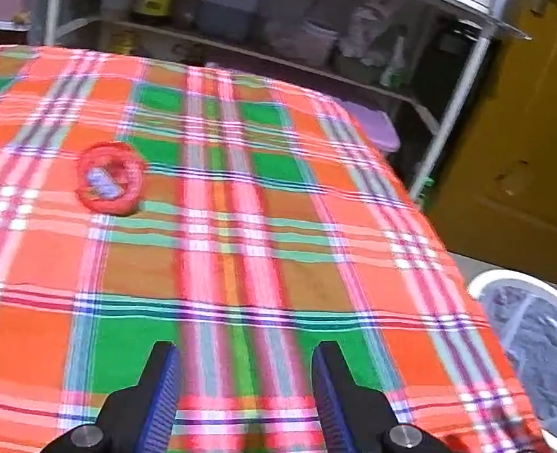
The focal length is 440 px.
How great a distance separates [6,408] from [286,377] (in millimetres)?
134

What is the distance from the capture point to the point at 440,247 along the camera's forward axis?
0.35m

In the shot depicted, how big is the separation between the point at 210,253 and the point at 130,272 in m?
0.05

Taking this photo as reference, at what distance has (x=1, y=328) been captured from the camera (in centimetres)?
17.4

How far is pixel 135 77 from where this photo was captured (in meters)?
0.44

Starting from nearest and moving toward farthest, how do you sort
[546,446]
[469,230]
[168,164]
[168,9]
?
[546,446] → [168,164] → [168,9] → [469,230]

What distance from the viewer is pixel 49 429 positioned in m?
0.15

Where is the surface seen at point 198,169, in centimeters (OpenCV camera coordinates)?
(-6.2, -4.5, 33.6)

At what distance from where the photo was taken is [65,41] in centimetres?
98.0

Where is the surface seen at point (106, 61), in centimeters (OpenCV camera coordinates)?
(-19.7, -19.5, 45.3)

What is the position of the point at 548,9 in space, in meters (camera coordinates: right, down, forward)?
(0.732, -0.582, 0.894)

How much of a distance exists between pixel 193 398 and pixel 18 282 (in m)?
0.11

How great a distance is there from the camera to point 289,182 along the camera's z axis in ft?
1.19

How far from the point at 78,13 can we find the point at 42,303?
3.630 ft

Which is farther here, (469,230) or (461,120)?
(469,230)

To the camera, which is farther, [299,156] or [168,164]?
[299,156]

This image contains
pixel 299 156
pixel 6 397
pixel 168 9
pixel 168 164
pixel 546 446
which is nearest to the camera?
pixel 6 397

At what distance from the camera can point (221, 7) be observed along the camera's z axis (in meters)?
1.11

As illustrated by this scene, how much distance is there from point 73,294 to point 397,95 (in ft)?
3.97

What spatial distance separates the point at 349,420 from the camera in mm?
84

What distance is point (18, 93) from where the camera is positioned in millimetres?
358

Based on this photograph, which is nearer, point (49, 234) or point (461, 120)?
point (49, 234)

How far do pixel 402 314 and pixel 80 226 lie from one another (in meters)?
0.21
